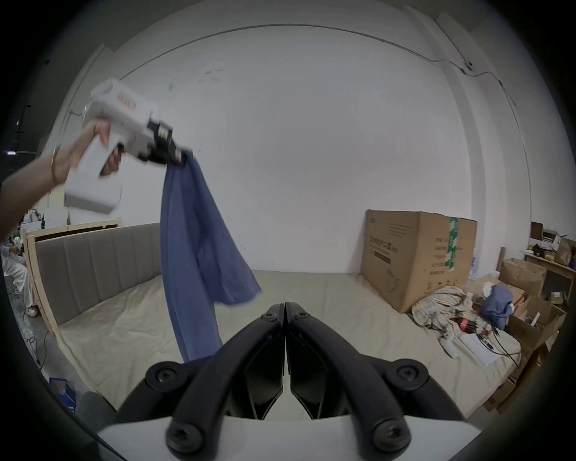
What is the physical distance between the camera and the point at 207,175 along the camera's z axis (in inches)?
44.61

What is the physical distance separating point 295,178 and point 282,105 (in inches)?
23.58

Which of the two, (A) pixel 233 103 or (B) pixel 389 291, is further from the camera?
(A) pixel 233 103

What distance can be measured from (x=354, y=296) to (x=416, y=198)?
100.6 cm

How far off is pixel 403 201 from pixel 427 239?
713mm

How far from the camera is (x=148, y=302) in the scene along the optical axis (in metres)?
0.568

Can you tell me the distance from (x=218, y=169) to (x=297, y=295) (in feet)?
3.282

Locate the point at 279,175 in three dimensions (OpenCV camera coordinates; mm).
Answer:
(-60, -384, 1137)

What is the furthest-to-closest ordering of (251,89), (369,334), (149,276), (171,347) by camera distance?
(251,89) > (149,276) > (369,334) > (171,347)

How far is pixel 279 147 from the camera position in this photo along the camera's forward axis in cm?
110.8

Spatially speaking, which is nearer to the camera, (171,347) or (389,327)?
(171,347)

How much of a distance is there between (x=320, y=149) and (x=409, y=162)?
77.7 cm

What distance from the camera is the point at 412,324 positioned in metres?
0.535

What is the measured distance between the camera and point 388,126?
1065 millimetres

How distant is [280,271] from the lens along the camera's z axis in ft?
3.830

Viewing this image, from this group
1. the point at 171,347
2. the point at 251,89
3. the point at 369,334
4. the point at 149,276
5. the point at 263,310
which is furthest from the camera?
the point at 251,89

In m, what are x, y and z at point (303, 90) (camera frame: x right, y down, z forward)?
(0.122, -1.101, 1.040)

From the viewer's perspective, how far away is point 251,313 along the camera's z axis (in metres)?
0.654

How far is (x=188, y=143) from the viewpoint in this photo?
1093 millimetres

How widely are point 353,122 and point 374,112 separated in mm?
237

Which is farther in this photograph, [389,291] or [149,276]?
[149,276]

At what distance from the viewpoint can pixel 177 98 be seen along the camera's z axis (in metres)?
1.021

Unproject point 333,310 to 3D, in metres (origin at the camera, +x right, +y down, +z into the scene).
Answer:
(0.205, 0.359, 0.702)
